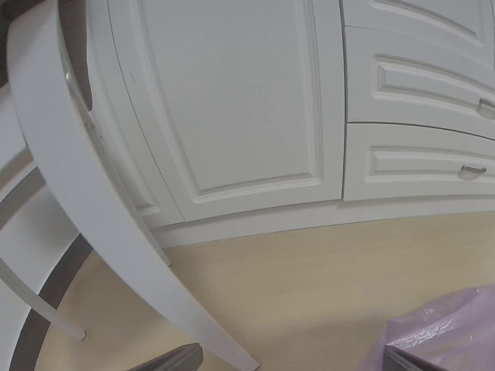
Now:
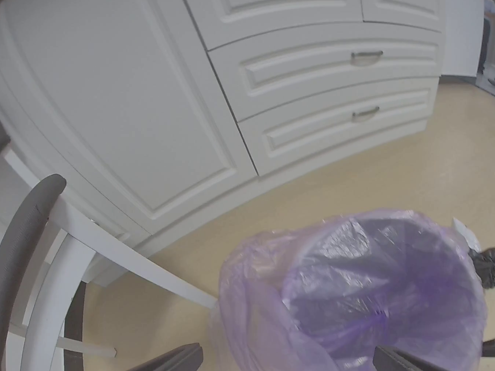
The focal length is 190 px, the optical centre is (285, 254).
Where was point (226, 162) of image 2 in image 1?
[313, 168]
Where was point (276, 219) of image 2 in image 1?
[348, 260]
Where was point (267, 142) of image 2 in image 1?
[369, 162]
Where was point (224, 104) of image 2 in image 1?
[341, 94]
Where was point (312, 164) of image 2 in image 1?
[402, 210]
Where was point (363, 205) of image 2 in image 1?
[456, 276]
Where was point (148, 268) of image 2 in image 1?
[138, 256]
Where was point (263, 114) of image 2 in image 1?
[378, 126]
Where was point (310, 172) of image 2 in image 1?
[395, 218]
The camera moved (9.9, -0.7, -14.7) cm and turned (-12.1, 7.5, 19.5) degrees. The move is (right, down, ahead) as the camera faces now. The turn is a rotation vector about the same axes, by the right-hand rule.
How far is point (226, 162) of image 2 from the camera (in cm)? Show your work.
In image 1: (313, 168)
Lens distortion: too large to triangulate
Depth by eye: about 48.0 cm
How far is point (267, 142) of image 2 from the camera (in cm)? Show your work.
In image 1: (369, 162)
Lens distortion: too large to triangulate
Depth by eye: about 48.0 cm
